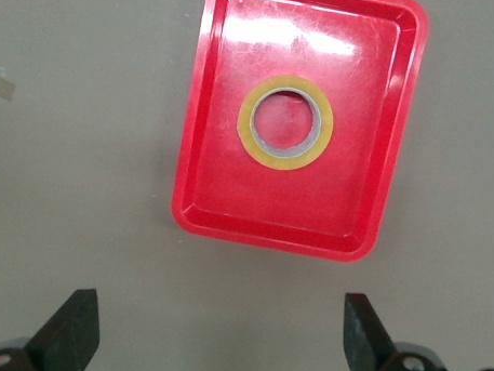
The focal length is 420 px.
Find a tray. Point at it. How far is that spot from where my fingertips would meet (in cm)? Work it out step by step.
Where the fingertips would meet: pixel (224, 302), depth ≈ 16.4 cm
Tray: pixel (271, 202), depth ≈ 55.3 cm
Forward = object depth − fingertip depth = 55.3 − 16.4 = 38.9 cm
Right of the fingertips ≈ 3.6 cm
Down from the fingertips ≈ 1.0 cm
Total distance = √(forward² + right² + down²) = √(38.9² + 3.6² + 1.0²) = 39.1 cm
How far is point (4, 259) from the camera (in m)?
0.57
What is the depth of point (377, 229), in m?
0.53
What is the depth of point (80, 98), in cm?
53.4
